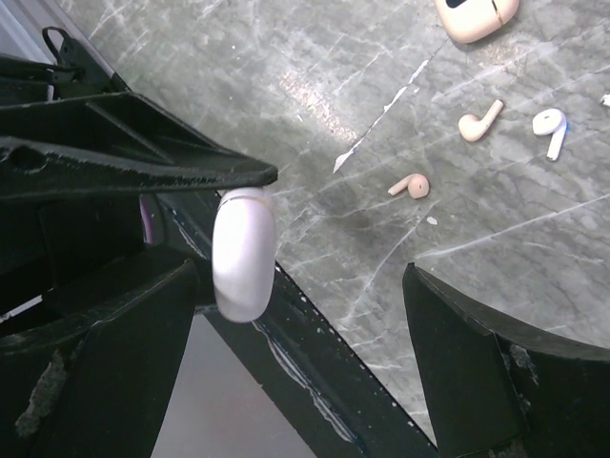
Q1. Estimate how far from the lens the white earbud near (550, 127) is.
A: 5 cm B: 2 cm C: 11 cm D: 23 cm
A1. D

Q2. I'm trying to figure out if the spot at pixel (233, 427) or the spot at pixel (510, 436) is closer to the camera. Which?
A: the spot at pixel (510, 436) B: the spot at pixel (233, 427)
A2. A

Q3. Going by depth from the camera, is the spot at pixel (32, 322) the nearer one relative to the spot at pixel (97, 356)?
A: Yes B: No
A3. B

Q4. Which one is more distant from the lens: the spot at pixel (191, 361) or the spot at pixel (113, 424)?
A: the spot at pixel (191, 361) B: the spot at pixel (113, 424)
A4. A

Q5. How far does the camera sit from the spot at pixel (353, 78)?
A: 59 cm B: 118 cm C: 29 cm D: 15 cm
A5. C

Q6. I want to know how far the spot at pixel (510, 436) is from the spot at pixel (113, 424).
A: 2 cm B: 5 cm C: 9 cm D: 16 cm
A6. C

